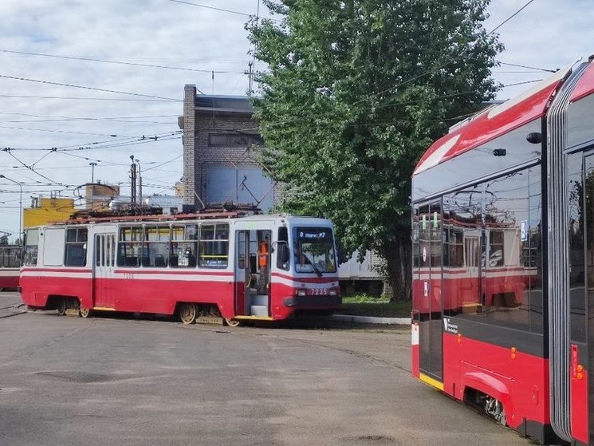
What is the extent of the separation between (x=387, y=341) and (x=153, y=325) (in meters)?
8.07

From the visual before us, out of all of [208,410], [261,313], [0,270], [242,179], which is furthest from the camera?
[0,270]

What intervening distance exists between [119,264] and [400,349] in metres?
12.2

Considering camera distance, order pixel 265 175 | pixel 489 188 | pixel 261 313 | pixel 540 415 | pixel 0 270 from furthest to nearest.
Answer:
1. pixel 0 270
2. pixel 265 175
3. pixel 261 313
4. pixel 489 188
5. pixel 540 415

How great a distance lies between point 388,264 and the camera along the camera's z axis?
89.8 ft

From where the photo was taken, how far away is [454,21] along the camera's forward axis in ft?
79.9

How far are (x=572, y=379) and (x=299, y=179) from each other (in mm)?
19539

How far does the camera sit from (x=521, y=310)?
740 cm

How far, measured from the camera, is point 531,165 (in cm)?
719

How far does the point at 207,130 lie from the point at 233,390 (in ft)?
94.2

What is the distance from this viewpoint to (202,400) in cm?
1097

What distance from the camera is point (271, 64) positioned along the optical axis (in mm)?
25844

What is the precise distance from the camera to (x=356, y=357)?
1584 centimetres

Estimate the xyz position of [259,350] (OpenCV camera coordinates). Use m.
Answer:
(-0.72, 2.46, 17.08)

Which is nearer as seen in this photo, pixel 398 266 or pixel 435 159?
pixel 435 159

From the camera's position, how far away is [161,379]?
12.9 m

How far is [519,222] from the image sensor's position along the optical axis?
748cm

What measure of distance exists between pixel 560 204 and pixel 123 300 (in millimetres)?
21550

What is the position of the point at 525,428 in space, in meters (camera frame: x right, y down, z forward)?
(1.90, 1.70, 7.34)

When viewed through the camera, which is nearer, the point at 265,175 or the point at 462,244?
the point at 462,244

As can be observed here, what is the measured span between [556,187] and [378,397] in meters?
5.28

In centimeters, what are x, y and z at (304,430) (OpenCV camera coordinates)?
(8, 213, 909)

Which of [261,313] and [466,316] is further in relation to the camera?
[261,313]
